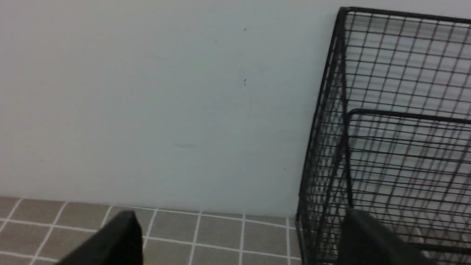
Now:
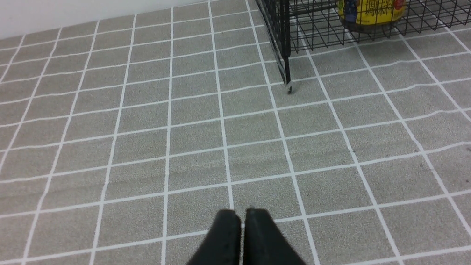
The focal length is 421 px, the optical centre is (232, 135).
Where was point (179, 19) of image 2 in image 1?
[203, 240]
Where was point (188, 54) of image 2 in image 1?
out of view
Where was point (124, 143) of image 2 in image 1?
out of view
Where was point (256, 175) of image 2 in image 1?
out of view
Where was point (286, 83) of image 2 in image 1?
out of view
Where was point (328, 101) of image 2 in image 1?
out of view
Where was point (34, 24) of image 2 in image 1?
[37, 190]
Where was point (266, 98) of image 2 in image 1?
out of view
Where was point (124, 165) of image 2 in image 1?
out of view
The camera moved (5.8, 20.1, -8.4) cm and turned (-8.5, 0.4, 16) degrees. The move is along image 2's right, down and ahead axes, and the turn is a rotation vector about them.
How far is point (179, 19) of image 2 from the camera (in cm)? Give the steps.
Match in image 1: (203, 240)
Lens distortion: small
Corrected for the turn = (203, 240) rotated by (8.5, -0.4, -16) degrees = (222, 181)
Shift in y = 181 - 19 = 162 px
Pixels from centre = 181 - 135 = 46 px
Depth = (focal length * move down - pixels from centre * move ahead) / shift = (421 * 20.1 - 46 * (-8.4)) / 162 = (8462.1 - (-386.4)) / 162 = 8848.5 / 162 = 54.6 cm
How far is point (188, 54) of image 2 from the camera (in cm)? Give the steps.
Match in image 1: out of view, so can't triangulate
Estimated depth ~ 48.3 cm
